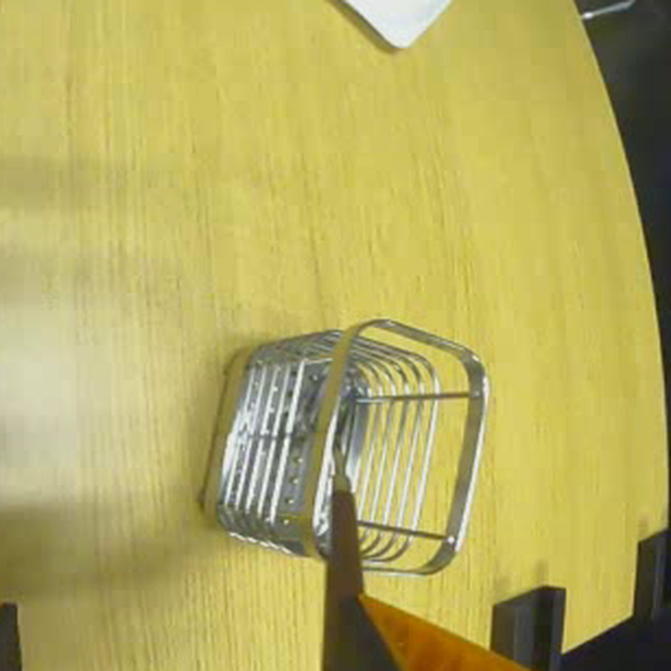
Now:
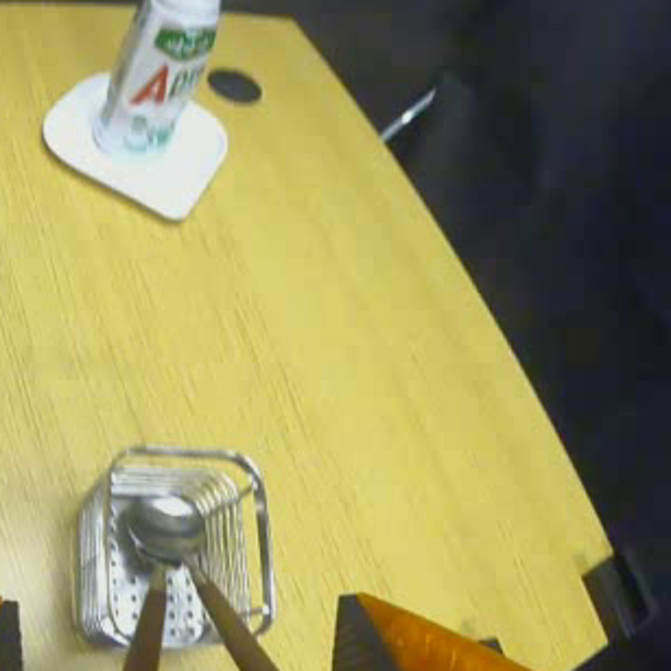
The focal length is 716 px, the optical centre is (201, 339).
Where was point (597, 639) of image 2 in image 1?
[627, 611]
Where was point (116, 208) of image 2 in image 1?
[335, 16]
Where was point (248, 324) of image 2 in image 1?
[440, 185]
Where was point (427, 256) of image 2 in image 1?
[605, 169]
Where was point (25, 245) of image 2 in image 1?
[231, 31]
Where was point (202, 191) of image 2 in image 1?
[425, 27]
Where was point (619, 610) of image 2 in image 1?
[655, 587]
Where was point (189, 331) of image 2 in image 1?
[384, 175]
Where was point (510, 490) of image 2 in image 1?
[614, 432]
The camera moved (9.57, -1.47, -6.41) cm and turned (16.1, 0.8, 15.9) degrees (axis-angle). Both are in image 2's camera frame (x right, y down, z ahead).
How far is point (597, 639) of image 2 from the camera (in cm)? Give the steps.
In image 1: (627, 611)
Lens distortion: too large to triangulate
Estimated depth ≈ 47.3 cm
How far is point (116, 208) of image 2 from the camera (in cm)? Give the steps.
In image 1: (335, 16)
Lens distortion: too large to triangulate
Estimated depth ≈ 54.8 cm
